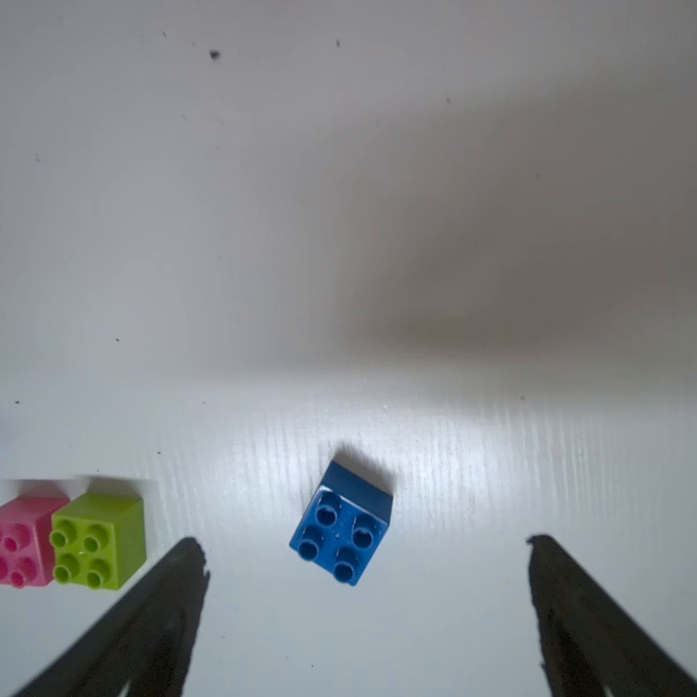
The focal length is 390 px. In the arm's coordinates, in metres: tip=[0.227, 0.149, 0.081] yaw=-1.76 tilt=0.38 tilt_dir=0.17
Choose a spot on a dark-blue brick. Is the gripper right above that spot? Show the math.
Dark-blue brick: at (340, 521)
Where the gripper would land: (384, 446)
Gap right in the picture ≈ -0.016 m
Gap up in the picture ≈ -0.023 m
Picture right, in the arm's axes = (cos(yaw), sin(yaw)) = (cos(-1.76), sin(-1.76)) = (-0.188, -0.982)
Picture up, in the arm's axes = (-sin(yaw), cos(yaw)) = (0.982, -0.188)
Move = gap right × picture right + gap up × picture up = -0.016 × (-0.188, -0.982) + (-0.023) × (0.982, -0.188) = (-0.020, 0.020) m
Goal = tip + move = (0.227, 0.149) + (-0.020, 0.020) = (0.207, 0.169) m
Length of the move = √((-0.020)² + 0.020²) = 0.028 m
Lined up (within 0.02 m)? 0.028 ≥ 0.02, so no
